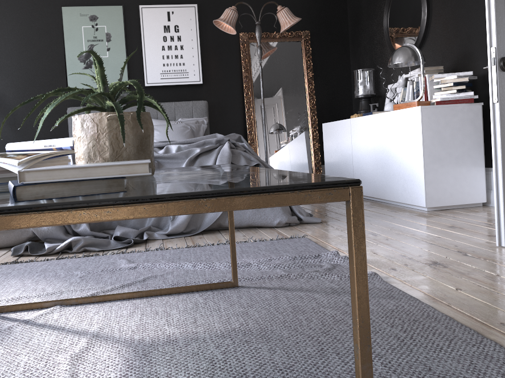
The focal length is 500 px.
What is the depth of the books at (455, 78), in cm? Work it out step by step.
Edges: (433, 80), (477, 77)
Real size ≈ 37.8 cm
Size in the image = √((477 - 433)² + (80 - 77)²) = 44 px
Depth = focal length · real size / size in the image = 500 · 37.8 / 44 = 429.5 cm
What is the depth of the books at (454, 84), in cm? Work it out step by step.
Edges: (433, 86), (471, 83)
Real size ≈ 33.1 cm
Size in the image = √((471 - 433)² + (86 - 83)²) = 38 px
Depth = focal length · real size / size in the image = 500 · 33.1 / 38 = 435.5 cm
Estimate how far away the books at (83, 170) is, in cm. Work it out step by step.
Edges: (17, 176), (150, 167)
Real size ≈ 26.6 cm
Size in the image = √((150 - 17)² + (176 - 167)²) = 133 px
Depth = focal length · real size / size in the image = 500 · 26.6 / 133 = 100.0 cm
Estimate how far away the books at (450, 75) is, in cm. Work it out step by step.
Edges: (432, 77), (473, 73)
Real size ≈ 35.2 cm
Size in the image = √((473 - 432)² + (77 - 73)²) = 41 px
Depth = focal length · real size / size in the image = 500 · 35.2 / 41 = 429.3 cm
